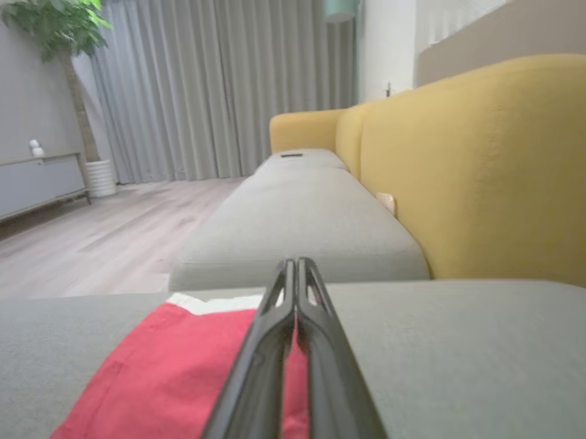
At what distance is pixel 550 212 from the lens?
19.62 inches

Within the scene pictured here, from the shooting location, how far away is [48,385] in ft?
0.849

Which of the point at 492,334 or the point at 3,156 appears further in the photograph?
the point at 3,156

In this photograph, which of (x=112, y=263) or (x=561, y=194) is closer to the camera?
(x=561, y=194)

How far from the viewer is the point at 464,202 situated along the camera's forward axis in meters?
0.544

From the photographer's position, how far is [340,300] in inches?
14.68

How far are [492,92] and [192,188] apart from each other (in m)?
3.147

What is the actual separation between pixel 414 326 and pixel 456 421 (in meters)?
0.113

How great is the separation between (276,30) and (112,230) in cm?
273.1

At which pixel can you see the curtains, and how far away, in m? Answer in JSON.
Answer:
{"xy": [207, 91], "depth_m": 3.606}

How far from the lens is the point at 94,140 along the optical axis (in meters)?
3.204

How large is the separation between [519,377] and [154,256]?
5.155ft

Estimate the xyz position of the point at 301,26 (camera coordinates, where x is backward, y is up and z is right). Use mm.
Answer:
(-3388, 2079, 95)

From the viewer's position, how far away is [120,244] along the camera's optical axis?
5.801 ft

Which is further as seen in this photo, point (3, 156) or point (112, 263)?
point (3, 156)

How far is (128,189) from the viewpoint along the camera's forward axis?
3598 mm

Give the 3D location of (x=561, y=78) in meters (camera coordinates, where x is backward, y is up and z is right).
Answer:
(-0.458, 0.215, 0.410)

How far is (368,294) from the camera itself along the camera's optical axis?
38.7 centimetres
